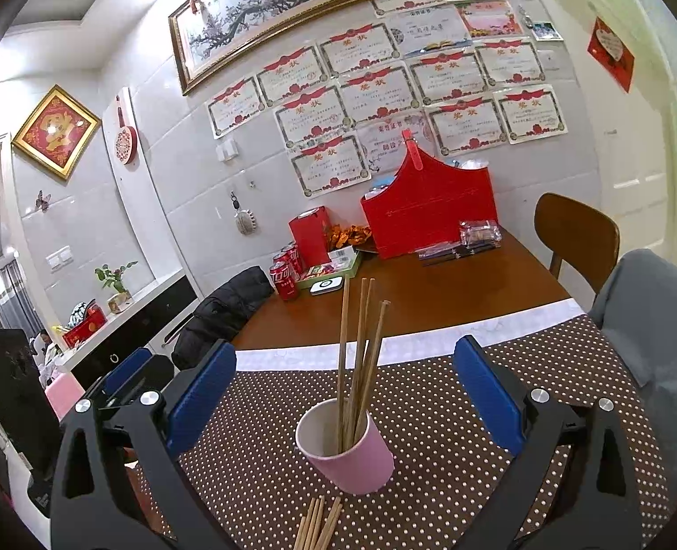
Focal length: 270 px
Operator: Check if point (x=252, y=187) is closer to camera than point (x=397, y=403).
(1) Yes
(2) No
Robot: 2
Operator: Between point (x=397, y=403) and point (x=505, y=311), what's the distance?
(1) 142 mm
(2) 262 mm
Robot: 2
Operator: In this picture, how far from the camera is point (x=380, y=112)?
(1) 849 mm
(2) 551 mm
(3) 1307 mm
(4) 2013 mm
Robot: 1
